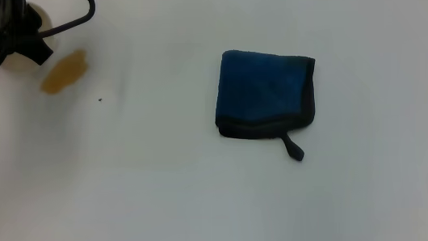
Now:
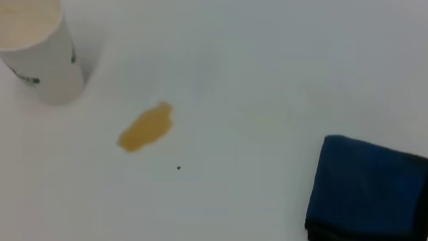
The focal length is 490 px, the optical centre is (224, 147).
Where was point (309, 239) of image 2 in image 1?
[221, 134]
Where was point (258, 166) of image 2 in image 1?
[169, 87]
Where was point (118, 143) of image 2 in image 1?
[41, 89]
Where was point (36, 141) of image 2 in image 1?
out of view
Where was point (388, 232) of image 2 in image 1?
[282, 114]
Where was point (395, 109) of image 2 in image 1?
[278, 28]
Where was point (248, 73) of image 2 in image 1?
[150, 17]
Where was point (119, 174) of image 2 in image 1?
[46, 112]
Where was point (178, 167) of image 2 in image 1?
[100, 99]
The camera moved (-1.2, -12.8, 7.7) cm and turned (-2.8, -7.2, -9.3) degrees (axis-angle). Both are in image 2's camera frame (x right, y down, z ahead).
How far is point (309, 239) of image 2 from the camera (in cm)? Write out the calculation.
Same point in image 1: (221, 134)
Lens distortion: small
Without the rotation = (221, 134) rotated by (2.8, 7.2, 9.3) degrees = (287, 115)
Disparity in y = 115 - 239 = -124 px
Pixels from centre = 115 - 147 = -32 px
Depth = (focal length * move down - pixels from centre * move ahead) / disparity = (490 * (-12.8) - (-32) * 7.7) / (-124) = (-6272 - (-246.4)) / (-124) = -6025.6 / (-124) = 48.6 cm
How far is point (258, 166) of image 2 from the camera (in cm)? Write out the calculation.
Same point in image 1: (169, 87)
Lens distortion: small
Without the rotation = (169, 87) rotated by (2.8, 7.2, 9.3) degrees = (243, 60)
Disparity in y = 60 - 166 = -106 px
Pixels from centre = 60 - 147 = -87 px
Depth = (focal length * move down - pixels from centre * move ahead) / disparity = (490 * (-12.8) - (-87) * 7.7) / (-106) = (-6272 - (-669.9)) / (-106) = -5602.1 / (-106) = 52.9 cm
